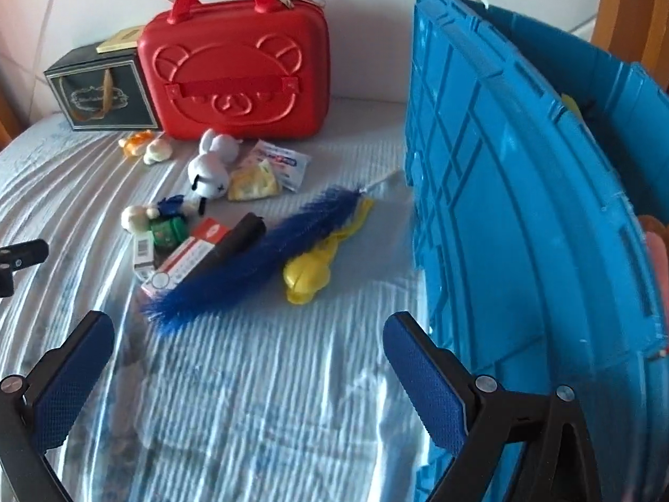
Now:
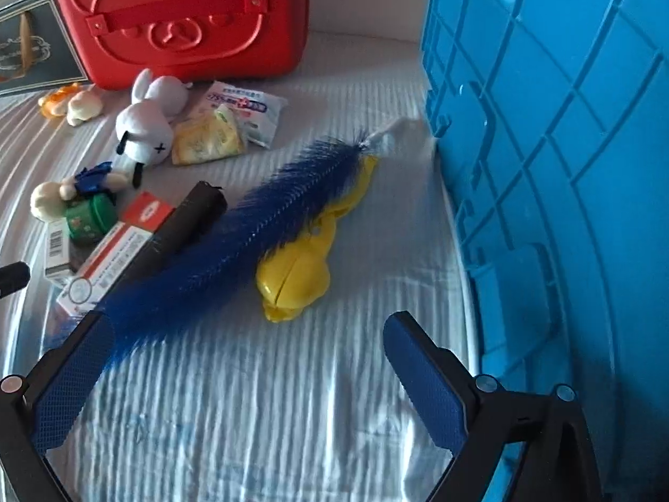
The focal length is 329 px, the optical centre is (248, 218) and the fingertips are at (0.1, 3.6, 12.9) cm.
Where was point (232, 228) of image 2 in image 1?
[267, 243]
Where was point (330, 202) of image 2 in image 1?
[335, 230]
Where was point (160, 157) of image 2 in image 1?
[220, 194]
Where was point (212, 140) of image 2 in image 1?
[257, 185]
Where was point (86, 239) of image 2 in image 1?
[165, 246]
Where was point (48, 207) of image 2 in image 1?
[136, 222]
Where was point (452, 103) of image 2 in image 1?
[413, 164]
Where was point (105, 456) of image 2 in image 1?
[164, 397]
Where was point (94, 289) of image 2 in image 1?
[171, 279]
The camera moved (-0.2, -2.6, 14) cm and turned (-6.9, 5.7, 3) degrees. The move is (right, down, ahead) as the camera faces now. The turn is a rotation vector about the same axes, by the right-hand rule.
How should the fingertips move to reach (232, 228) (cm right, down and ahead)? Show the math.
Same point in image 1: (267, 243)
Lens distortion: small
With the camera's turn undone = (267, 243) rotated by (6.9, -5.7, -3) degrees = (234, 203)
Disparity in y = 203 - 228 = -25 px
Pixels from centre = 203 - 218 = -15 px
Depth = (focal length * move down - pixels from centre * move ahead) / disparity = (329 * (-2.6) - (-15) * 14) / (-25) = (-855.4 - (-210)) / (-25) = -645.4 / (-25) = 25.8 cm
Right of the camera = (x - centre x) * depth / focal length = (232 - 248) * 25.8 / 329 = -1.3 cm
Down from the camera = (y - centre y) * depth / focal length = (228 - 218) * 25.8 / 329 = 0.8 cm
From the fingertips = (right, down, depth) - fingertips = (-1.3, 0.8, 25.8) - (0.1, 3.6, 12.9) = (-1.4, -2.8, 12.9) cm
Between the fingers? no
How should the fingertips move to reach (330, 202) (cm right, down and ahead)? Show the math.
Same point in image 1: (335, 230)
Lens distortion: small
With the camera's turn undone = (335, 230) rotated by (6.9, -5.7, -3) degrees = (300, 187)
Disparity in x = 300 - 330 = -30 px
Pixels from centre = 300 - 248 = 52 px
Depth = (focal length * move right - pixels from centre * move ahead) / disparity = (329 * (-0.2) - 52 * 14) / (-30) = (-65.8 - 728) / (-30) = -793.8 / (-30) = 26.5 cm
Right of the camera = (x - centre x) * depth / focal length = (330 - 248) * 26.5 / 329 = 6.6 cm
Down from the camera = (y - centre y) * depth / focal length = (202 - 218) * 26.5 / 329 = -1.3 cm
From the fingertips = (right, down, depth) - fingertips = (6.6, -1.3, 26.5) - (0.1, 3.6, 12.9) = (6.5, -4.9, 13.6) cm
Between the fingers? no
